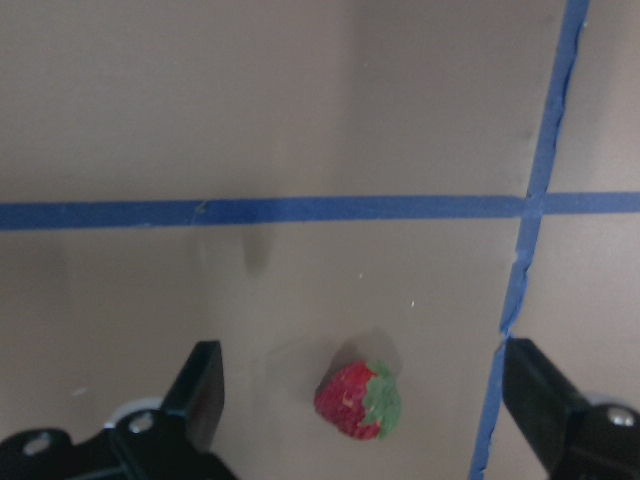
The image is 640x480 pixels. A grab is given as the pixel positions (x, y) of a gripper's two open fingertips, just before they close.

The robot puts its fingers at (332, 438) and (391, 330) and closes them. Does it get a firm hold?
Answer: Yes

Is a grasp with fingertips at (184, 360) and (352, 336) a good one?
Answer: No

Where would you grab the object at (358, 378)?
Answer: [[329, 427], [374, 339]]

